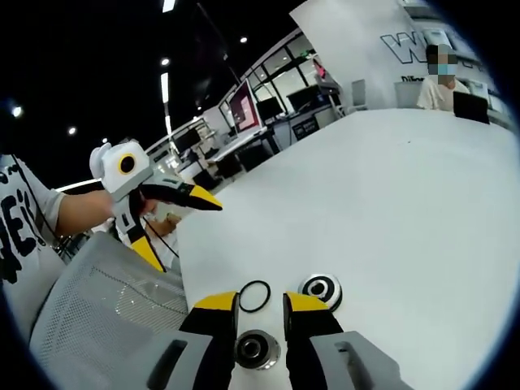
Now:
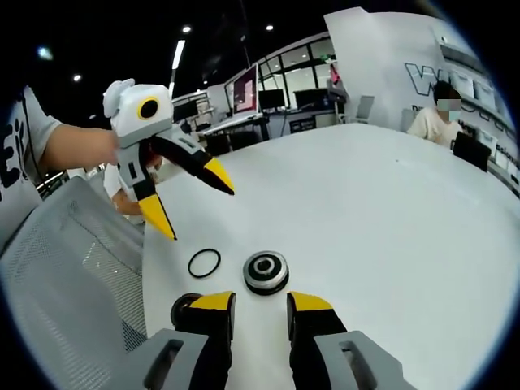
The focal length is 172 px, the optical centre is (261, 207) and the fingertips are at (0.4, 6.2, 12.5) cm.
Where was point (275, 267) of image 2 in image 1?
[328, 289]
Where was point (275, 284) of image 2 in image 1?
[332, 305]
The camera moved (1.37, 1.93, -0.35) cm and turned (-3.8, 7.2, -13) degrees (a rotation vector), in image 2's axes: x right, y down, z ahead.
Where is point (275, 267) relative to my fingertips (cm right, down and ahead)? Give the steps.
Same point in image 1: (328, 289)
Lens distortion: too large to triangulate
Estimated depth ≈ 14.8 cm
Right of the camera ≈ 1.2 cm
Down from the camera ≈ 5.4 cm
Offset = (right, down, depth) - fingertips = (1.2, 5.4, 14.8) - (0.4, 6.2, 12.5) = (0.8, -0.8, 2.3) cm
Between the fingers? no
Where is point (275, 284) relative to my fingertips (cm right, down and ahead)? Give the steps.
Same point in image 1: (332, 305)
Lens distortion: too large to triangulate
Estimated depth ≈ 13.9 cm
Right of the camera ≈ 1.2 cm
Down from the camera ≈ 6.7 cm
Offset = (right, down, depth) - fingertips = (1.2, 6.7, 13.9) - (0.4, 6.2, 12.5) = (0.8, 0.5, 1.4) cm
Between the fingers? maybe
